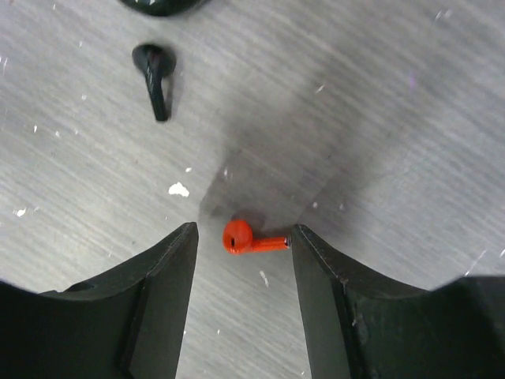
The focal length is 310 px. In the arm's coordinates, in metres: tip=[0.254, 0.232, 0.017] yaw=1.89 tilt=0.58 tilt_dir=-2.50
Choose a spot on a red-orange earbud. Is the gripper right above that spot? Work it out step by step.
Red-orange earbud: at (239, 241)
Going straight down, the gripper lands at: (244, 228)
Offset right in the picture ≈ -0.002 m
Offset up in the picture ≈ -0.006 m
Picture right, in the arm's axes = (cos(yaw), sin(yaw)) = (cos(1.89), sin(1.89)) = (-0.314, 0.949)
Picture up, in the arm's axes = (-sin(yaw), cos(yaw)) = (-0.949, -0.314)
Move = offset right × picture right + offset up × picture up = -0.002 × (-0.314, 0.949) + (-0.006) × (-0.949, -0.314) = (0.006, 0.000) m
Goal = tip + move = (0.254, 0.232) + (0.006, 0.000) = (0.260, 0.232) m
Distance to move = √(0.006² + 0.000²) = 0.006 m
Lined up (within 0.02 m)? 0.006 < 0.02, so yes
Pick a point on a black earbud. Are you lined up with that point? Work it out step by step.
Black earbud: at (155, 61)
Going straight down, the gripper lands at: (244, 228)
Offset right in the picture ≈ -0.035 m
Offset up in the picture ≈ 0.076 m
Picture right, in the arm's axes = (cos(yaw), sin(yaw)) = (cos(1.89), sin(1.89)) = (-0.314, 0.949)
Picture up, in the arm's axes = (-sin(yaw), cos(yaw)) = (-0.949, -0.314)
Move = offset right × picture right + offset up × picture up = -0.035 × (-0.314, 0.949) + 0.076 × (-0.949, -0.314) = (-0.061, -0.057) m
Goal = tip + move = (0.254, 0.232) + (-0.061, -0.057) = (0.193, 0.175) m
Distance to move = √((-0.061)² + (-0.057)²) = 0.083 m
Lined up (within 0.02 m)? 0.083 ≥ 0.02, so no
